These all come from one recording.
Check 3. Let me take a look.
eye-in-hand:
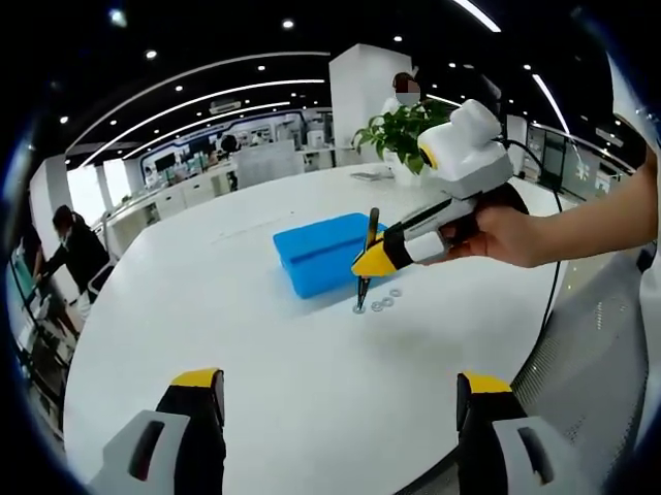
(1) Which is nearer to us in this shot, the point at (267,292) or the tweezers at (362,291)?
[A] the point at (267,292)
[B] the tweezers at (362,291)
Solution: B
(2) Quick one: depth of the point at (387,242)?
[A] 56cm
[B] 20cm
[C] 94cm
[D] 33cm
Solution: B
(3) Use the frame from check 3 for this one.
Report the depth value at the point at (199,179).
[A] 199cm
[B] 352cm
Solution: A
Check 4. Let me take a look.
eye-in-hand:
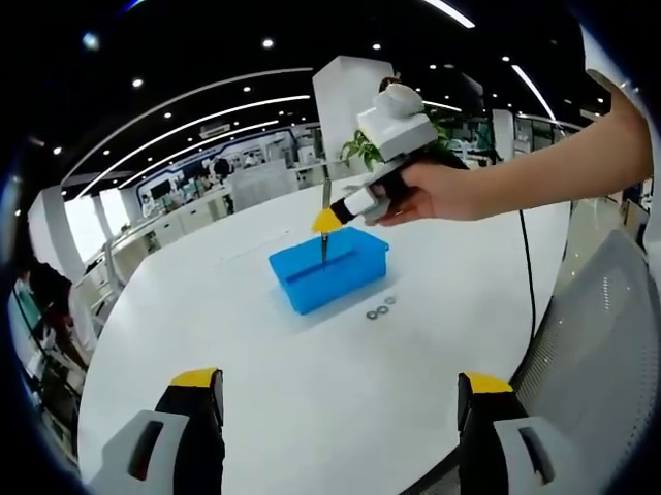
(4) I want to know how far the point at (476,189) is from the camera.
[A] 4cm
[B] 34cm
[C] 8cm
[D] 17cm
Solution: D
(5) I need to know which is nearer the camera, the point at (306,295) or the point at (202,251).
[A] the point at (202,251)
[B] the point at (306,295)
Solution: B
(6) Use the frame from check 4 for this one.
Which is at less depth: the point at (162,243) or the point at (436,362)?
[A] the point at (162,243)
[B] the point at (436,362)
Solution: B
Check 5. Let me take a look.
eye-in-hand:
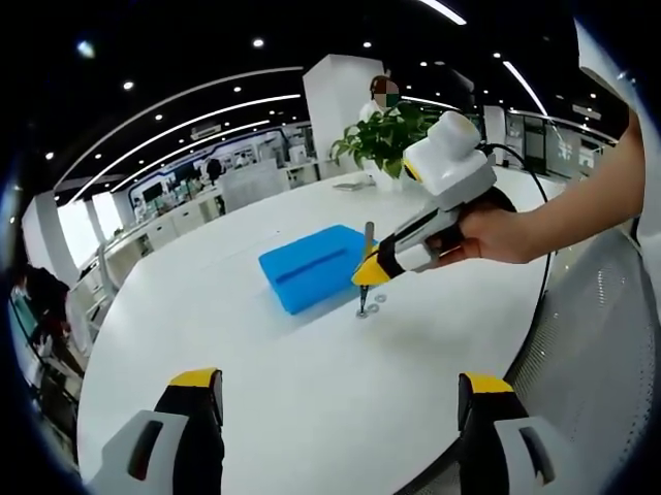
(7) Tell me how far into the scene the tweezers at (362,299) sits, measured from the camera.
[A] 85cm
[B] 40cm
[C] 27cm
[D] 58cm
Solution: C
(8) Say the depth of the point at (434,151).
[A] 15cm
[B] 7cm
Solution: A
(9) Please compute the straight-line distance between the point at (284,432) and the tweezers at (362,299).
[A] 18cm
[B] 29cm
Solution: A
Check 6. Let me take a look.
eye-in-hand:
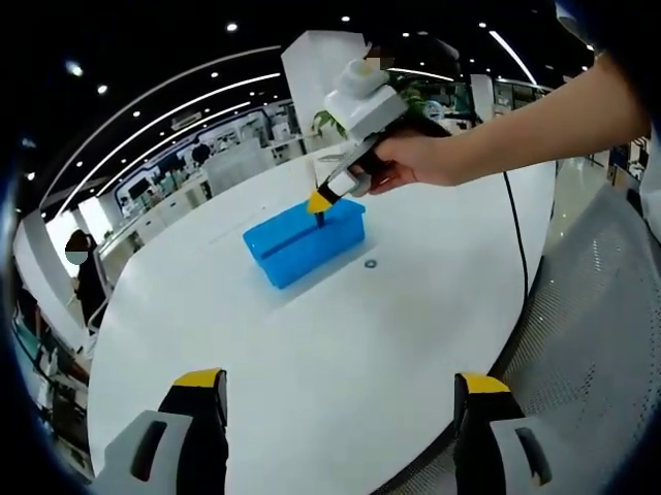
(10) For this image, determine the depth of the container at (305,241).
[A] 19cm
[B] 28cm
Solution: B
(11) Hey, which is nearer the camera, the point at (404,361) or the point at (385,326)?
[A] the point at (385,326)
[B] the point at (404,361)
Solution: B
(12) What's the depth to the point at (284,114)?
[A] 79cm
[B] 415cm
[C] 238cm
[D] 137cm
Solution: B
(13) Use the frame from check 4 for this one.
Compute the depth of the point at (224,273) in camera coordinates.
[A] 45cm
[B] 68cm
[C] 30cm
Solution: A
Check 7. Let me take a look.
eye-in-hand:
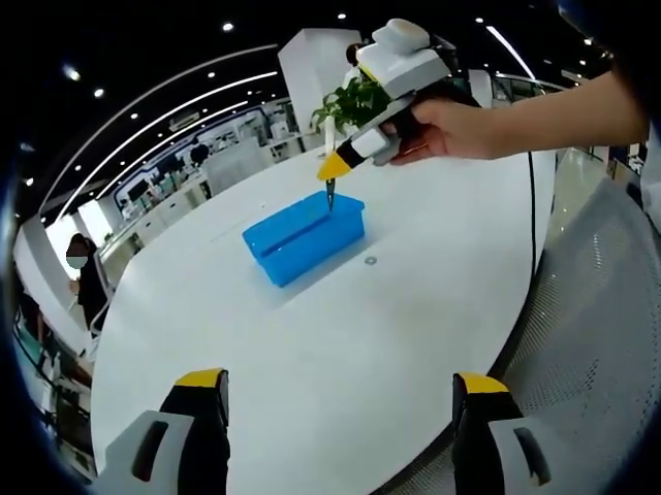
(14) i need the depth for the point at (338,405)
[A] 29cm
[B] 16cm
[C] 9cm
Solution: B
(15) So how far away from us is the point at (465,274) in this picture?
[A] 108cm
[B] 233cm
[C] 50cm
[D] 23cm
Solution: D
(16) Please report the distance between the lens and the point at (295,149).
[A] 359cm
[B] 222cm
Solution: A
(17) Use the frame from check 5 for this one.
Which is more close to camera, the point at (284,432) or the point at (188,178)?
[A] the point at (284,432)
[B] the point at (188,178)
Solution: A
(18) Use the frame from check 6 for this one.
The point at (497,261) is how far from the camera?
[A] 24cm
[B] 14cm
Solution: A
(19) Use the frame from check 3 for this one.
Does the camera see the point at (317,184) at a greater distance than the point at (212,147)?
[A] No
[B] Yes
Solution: A
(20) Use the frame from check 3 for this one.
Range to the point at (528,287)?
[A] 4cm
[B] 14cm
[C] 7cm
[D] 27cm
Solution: D
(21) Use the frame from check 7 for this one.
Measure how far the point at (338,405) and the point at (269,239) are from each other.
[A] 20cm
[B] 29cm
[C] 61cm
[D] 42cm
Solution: B
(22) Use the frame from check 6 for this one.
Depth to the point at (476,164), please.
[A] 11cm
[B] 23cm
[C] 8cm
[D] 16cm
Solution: D
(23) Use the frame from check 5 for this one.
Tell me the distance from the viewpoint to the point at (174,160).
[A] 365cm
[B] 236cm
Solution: A
